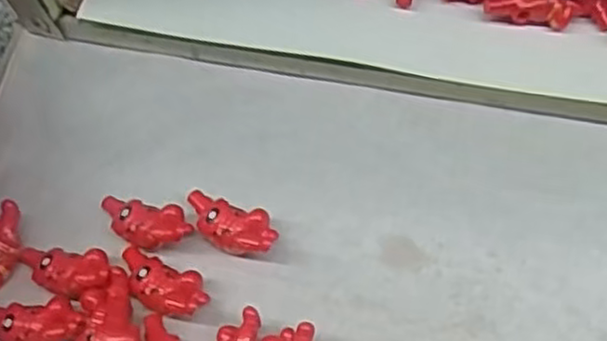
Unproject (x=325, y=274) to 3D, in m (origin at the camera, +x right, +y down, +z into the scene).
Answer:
(0.009, 0.040, 0.268)

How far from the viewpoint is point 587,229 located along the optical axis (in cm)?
26.4

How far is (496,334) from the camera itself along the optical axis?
0.247 metres

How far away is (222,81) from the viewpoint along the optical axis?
0.316 metres

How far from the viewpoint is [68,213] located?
290 mm

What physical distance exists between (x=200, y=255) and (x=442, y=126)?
0.367 feet

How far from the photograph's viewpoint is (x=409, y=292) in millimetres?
260

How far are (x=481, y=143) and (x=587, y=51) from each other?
0.057 m

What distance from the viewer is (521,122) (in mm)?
288

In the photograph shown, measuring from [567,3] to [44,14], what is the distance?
0.722 ft

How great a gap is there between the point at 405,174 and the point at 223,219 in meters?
0.075

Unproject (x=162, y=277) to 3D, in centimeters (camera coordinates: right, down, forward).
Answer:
(-5.2, 4.0, 26.2)

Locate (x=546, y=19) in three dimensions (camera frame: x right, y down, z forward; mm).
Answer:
(99, -61, 286)

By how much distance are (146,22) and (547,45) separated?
17.1 centimetres

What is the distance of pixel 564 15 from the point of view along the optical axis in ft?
0.933

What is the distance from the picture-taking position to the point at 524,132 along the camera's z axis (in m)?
0.286

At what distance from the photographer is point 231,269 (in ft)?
0.895

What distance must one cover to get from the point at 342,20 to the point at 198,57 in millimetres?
66
